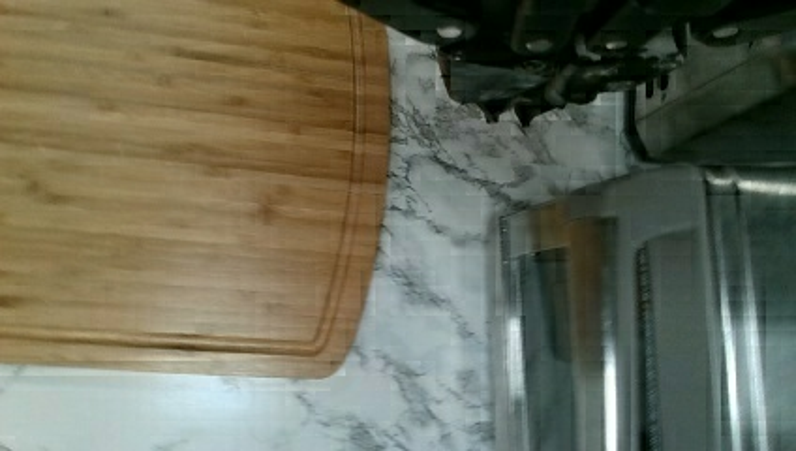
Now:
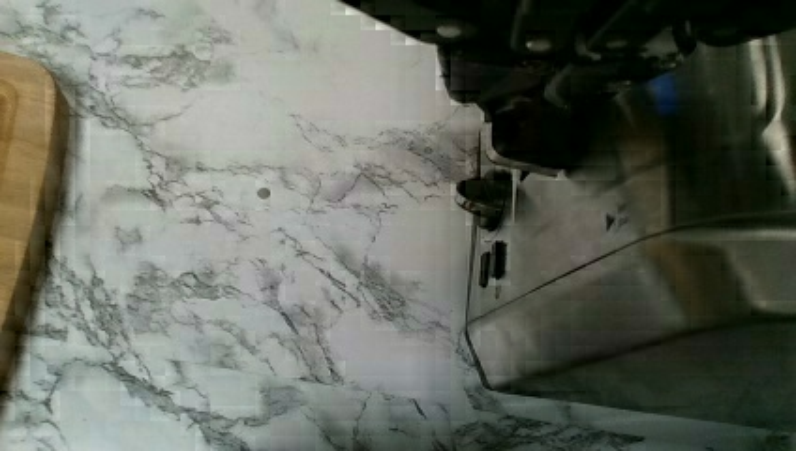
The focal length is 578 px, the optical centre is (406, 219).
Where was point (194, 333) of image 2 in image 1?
[473, 137]
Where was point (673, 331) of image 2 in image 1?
[779, 94]
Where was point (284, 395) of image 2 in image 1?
[526, 170]
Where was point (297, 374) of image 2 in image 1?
[531, 159]
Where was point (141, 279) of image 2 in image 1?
[438, 108]
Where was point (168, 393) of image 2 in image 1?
[465, 171]
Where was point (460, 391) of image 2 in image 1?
[621, 165]
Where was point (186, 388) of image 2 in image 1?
[474, 168]
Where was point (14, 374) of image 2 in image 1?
[386, 163]
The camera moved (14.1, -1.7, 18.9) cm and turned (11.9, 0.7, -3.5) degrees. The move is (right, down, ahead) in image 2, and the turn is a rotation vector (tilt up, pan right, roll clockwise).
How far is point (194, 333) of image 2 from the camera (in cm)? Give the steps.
Same point in image 1: (473, 137)
Lens distortion: small
Without the rotation = (473, 137) rotated by (-11.9, -0.7, 3.5) degrees = (467, 262)
Disparity in x = 467 - 194 = 273 px
Pixels from centre = 467 - 406 = 61 px
Depth = (focal length × move right - pixels from centre × move ahead) / disparity = (578 × 14.1 - 61 × 18.9) / 273 = (8149.8 - 1152.9) / 273 = 6996.9 / 273 = 25.6 cm
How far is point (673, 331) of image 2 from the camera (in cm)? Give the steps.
Same point in image 1: (779, 94)
Lens distortion: small
Without the rotation = (779, 94) rotated by (-11.9, -0.7, 3.5) degrees = (765, 238)
Disparity in y = 238 - 331 = -93 px
Pixels from centre = 238 - 219 = 19 px
Depth = (focal length × move down - pixels from centre × move ahead) / disparity = (578 × (-1.7) - 19 × 18.9) / (-93) = (-982.6 - 359.1) / (-93) = -1341.7 / (-93) = 14.4 cm
